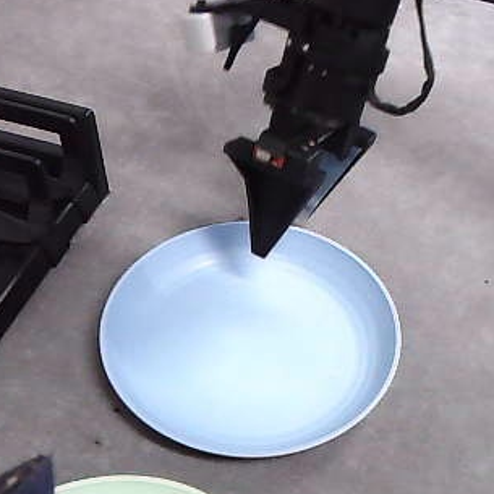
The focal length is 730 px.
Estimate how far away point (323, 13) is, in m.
0.43
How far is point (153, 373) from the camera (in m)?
0.49
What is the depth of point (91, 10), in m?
0.76
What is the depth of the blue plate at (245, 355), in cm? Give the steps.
True size ≈ 19.9 cm
Edge pixels: (101, 339), (399, 339)
Size in pixels = 399 - 101 = 298 px
Distance from the camera = focal length * true size / size in pixels = 730 * 19.9 / 298 = 48.7 cm
